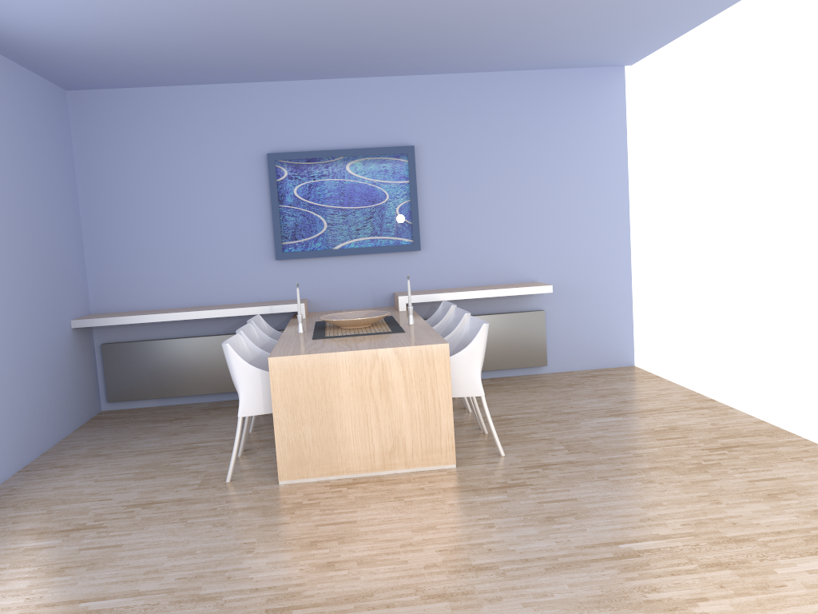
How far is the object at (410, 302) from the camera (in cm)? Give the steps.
Edges: (407, 275), (411, 324)
Actual span ~ 34.5 cm
Apparent span = sqrt((411 - 407)**2 + (324 - 275)**2) = 49 px
Focal length ~ 710 px
Distance from the camera = focal length * actual span / apparent span = 710 * 34.5 / 49 = 499.9 cm
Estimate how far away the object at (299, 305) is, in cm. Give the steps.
Edges: (298, 283), (300, 333)
Actual span ~ 33.8 cm
Apparent span = sqrt((300 - 298)**2 + (333 - 283)**2) = 50 px
Distance from the camera = focal length * actual span / apparent span = 710 * 33.8 / 50 = 480.0 cm
